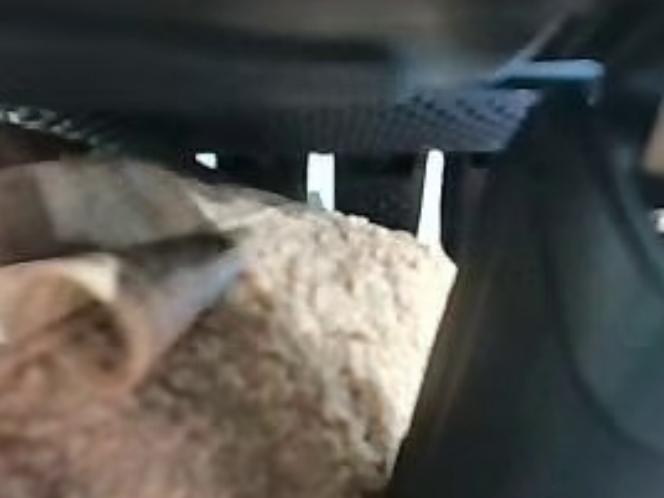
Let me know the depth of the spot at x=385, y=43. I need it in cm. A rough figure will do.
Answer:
6 centimetres.
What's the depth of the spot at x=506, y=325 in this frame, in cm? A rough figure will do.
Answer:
6 centimetres.
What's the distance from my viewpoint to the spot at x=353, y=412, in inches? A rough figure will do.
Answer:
3 inches.
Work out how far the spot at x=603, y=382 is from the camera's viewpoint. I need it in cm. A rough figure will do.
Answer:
5 centimetres.
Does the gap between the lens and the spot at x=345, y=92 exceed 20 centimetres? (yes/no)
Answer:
No.
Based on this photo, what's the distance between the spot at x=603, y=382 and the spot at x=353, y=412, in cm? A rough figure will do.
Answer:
3 centimetres.
